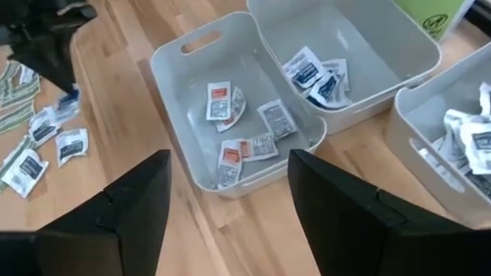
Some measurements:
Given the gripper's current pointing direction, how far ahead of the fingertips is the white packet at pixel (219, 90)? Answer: 31.5 cm
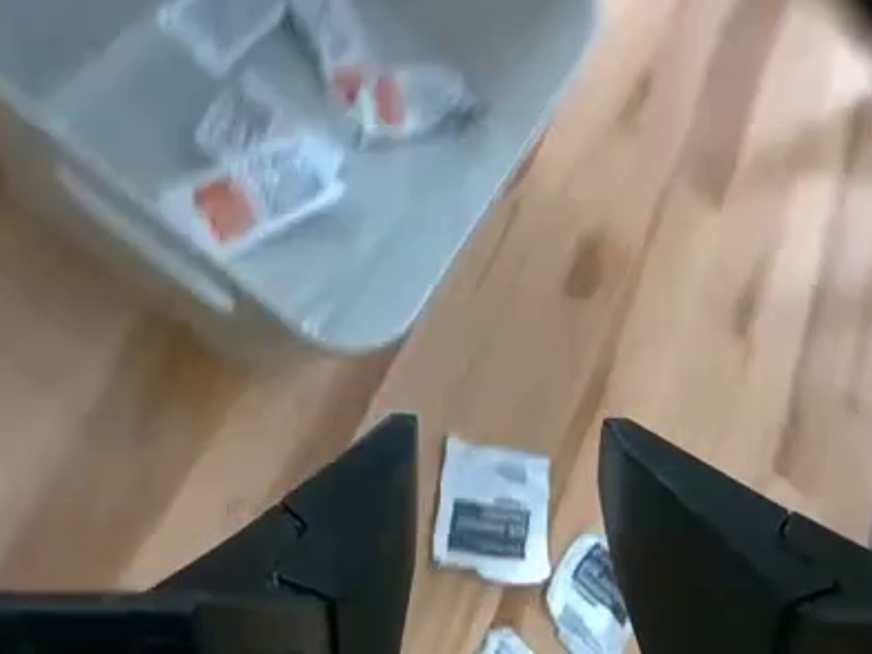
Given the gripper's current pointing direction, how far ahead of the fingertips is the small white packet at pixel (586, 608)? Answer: 15.1 cm
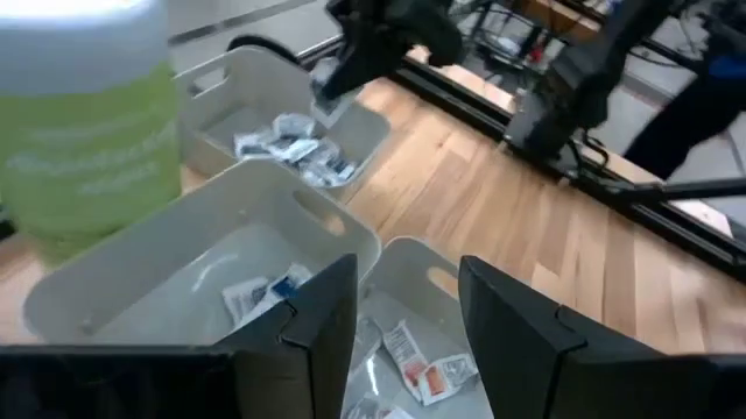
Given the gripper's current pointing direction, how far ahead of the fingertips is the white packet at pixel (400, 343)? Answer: 17.0 cm
